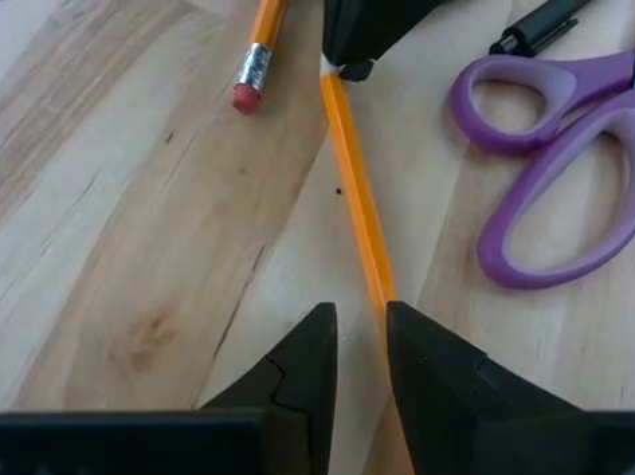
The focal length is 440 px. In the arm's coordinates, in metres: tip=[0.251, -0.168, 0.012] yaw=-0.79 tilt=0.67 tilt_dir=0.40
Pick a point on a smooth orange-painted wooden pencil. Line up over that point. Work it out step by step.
Smooth orange-painted wooden pencil: pixel (357, 181)
Where the gripper would land: (348, 325)
Error right in the picture ~ 0.001 m
Error up in the picture ~ 0.041 m
Picture right, in the arm's axes = (cos(yaw), sin(yaw)) = (cos(-0.79), sin(-0.79)) = (0.704, -0.710)
Picture up, in the arm's axes = (-sin(yaw), cos(yaw)) = (0.710, 0.704)
Move = error right * picture right + error up * picture up = 0.001 * (0.704, -0.710) + 0.041 * (0.710, 0.704) = (0.030, 0.028) m
Goal = tip + move = (0.251, -0.168) + (0.030, 0.028) = (0.281, -0.140) m
Distance to move = sqrt(0.030**2 + 0.028**2) = 0.041 m
Already lined up (within 0.02 m)? 0.041 >= 0.02, so no
